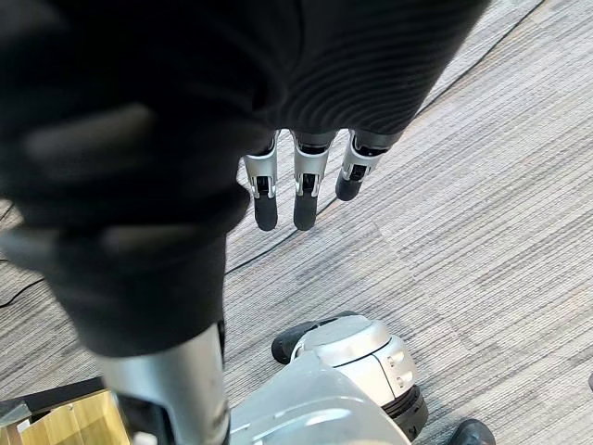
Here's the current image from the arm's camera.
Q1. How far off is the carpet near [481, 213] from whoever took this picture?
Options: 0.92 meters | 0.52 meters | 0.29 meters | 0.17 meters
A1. 0.52 meters

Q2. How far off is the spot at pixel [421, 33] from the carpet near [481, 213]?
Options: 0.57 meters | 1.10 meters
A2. 0.57 meters

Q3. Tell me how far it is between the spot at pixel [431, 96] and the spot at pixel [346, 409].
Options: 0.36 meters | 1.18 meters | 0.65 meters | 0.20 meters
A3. 0.65 meters

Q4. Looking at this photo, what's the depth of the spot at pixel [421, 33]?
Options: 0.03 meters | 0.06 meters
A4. 0.06 meters

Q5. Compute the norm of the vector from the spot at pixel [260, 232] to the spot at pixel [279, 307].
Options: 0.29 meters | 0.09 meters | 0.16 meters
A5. 0.16 meters

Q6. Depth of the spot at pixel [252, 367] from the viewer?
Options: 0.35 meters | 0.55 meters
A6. 0.55 meters

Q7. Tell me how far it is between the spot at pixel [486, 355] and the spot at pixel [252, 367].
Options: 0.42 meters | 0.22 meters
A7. 0.42 meters

